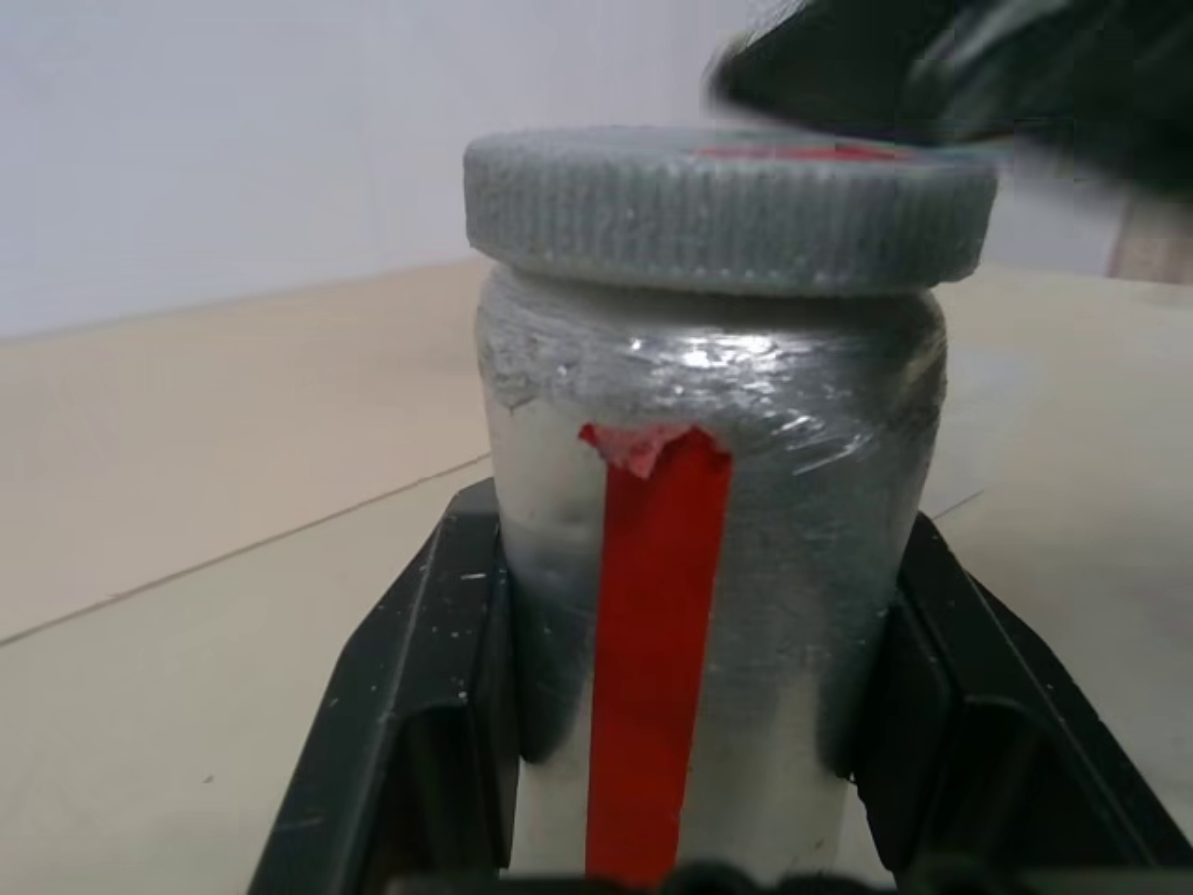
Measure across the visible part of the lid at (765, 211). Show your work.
True size ≈ 4.3 cm
Edges: (465, 200), (988, 220)
Apparent size = √((988 − 465)² + (220 − 200)²) = 523 px
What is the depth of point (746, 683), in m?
0.07
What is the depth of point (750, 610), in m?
0.06
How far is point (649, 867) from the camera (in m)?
0.07
